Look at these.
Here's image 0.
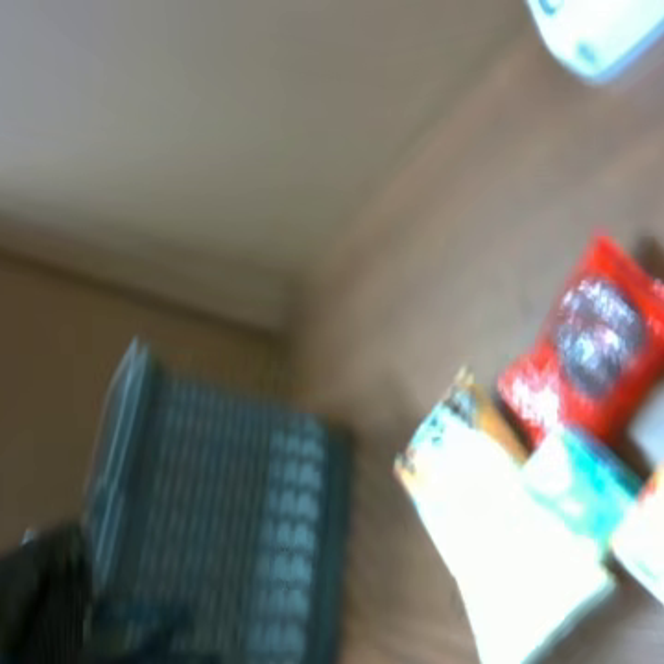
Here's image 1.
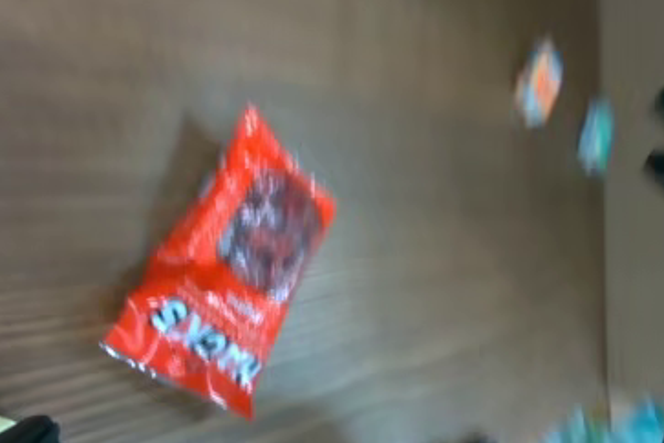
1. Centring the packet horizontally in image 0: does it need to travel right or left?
left
